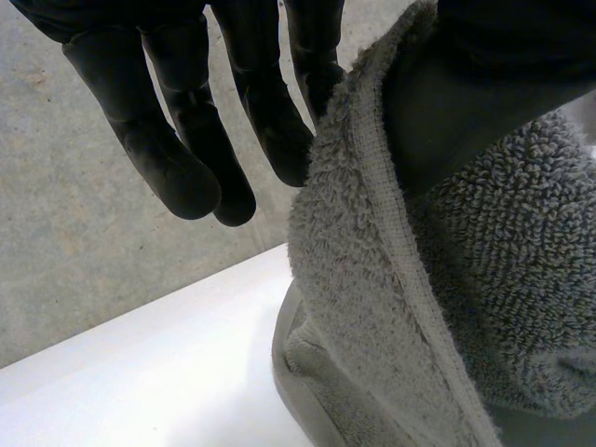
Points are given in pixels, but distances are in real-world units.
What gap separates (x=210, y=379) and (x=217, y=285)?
11.13 inches

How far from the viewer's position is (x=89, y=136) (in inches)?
23.89

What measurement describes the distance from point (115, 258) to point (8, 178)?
0.657ft

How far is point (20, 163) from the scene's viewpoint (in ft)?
1.880

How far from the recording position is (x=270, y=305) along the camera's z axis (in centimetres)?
48.7

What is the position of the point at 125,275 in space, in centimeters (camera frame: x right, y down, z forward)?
(-31.1, 8.7, 65.3)

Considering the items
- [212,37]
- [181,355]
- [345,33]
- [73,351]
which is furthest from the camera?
[345,33]

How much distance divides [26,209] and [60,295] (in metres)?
0.152

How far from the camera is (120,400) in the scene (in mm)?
381

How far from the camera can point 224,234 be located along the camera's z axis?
2.353ft

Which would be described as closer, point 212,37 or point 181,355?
point 181,355

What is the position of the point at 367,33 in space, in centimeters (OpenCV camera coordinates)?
(15.0, -42.3, 79.4)

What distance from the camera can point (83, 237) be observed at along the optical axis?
0.620m

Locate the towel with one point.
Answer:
(372, 308)

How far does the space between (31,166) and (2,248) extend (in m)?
0.138

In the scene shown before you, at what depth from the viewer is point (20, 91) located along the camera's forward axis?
22.14 inches

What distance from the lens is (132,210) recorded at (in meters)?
0.646
